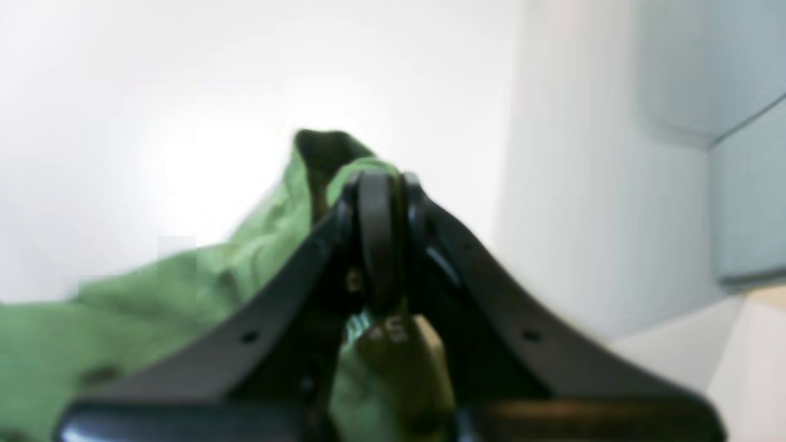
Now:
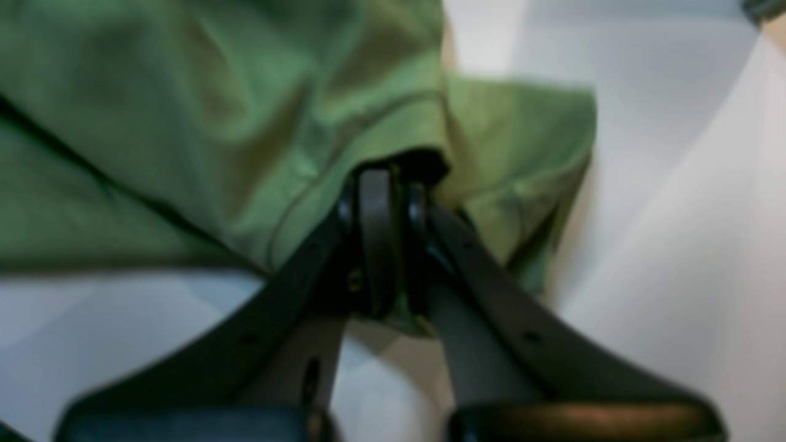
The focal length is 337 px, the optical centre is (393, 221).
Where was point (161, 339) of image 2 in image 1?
out of view
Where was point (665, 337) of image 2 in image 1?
out of view
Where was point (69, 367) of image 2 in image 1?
out of view
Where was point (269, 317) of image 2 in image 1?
on the gripper
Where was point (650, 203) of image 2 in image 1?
out of view
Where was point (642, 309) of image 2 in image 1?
out of view
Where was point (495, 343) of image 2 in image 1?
on the gripper
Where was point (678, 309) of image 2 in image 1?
out of view
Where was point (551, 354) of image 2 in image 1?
on the gripper
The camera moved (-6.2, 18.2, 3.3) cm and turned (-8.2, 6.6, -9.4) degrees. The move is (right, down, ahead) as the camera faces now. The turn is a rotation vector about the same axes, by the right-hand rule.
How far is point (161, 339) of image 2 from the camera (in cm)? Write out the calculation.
In image 1: out of view, so can't triangulate
Depth: about 14.4 cm
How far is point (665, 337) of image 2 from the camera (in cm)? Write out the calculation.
In image 1: out of view, so can't triangulate
Depth: about 18.1 cm
